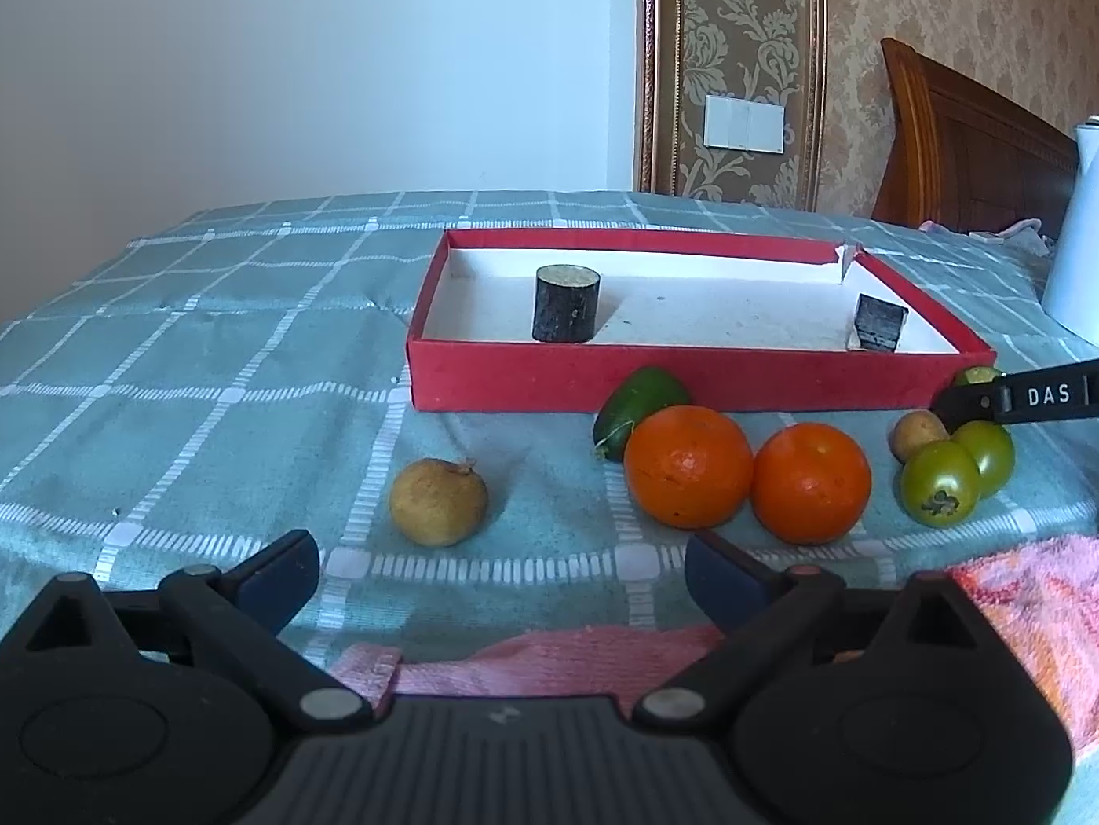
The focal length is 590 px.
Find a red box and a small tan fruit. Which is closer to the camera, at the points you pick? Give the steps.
Red box: pixel (774, 295), depth: about 38.2 cm
Small tan fruit: pixel (438, 500), depth: about 17.6 cm
Compare the depths: 17.6 < 38.2
Answer: small tan fruit
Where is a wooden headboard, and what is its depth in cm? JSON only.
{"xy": [974, 160], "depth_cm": 97.3}
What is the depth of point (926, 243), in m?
0.61
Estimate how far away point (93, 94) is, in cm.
67.6
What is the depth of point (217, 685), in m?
0.06
